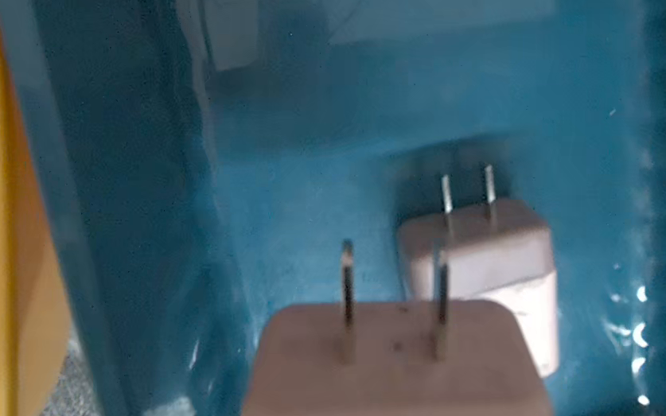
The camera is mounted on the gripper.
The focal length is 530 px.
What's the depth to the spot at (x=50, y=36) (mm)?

Approx. 94mm

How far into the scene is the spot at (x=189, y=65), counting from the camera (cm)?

Approx. 15.0cm

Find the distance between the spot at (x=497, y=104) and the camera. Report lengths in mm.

Approx. 159mm

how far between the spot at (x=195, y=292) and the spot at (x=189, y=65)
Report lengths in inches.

Approx. 2.3in

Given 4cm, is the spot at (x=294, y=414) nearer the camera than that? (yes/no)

No

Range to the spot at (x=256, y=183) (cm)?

Approx. 16.2cm

